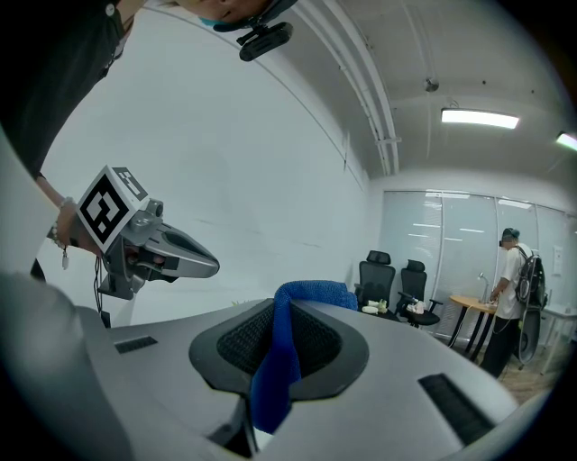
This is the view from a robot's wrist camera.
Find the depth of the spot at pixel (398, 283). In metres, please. Roughly 1.840 metres
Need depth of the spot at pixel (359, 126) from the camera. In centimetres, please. Roughly 188.4 centimetres
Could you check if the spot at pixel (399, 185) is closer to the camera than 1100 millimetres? No
